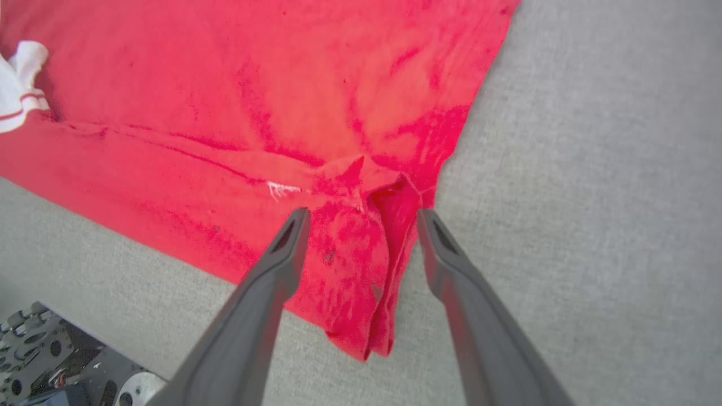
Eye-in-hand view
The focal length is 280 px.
| depth reading for the white logo at <280, 189> | 15.8 cm. |
| range to the garment at <225, 84> | 18.0 cm. |
| lens-to-surface at <79, 198> distance | 18.0 cm. |
| deeper of the surface at <469, 95> and the surface at <98, 224> | The surface at <98, 224>. |
| the surface at <531, 44> camera range | 16.0 cm. |
